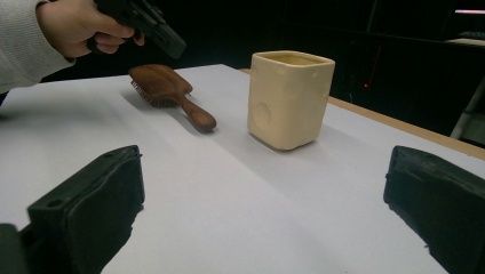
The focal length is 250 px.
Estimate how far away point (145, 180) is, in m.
0.25
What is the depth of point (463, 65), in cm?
131.3
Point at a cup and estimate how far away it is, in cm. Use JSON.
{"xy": [292, 74], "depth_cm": 26.4}
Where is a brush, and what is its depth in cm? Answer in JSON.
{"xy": [163, 87], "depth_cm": 41.0}
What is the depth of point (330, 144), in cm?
34.4
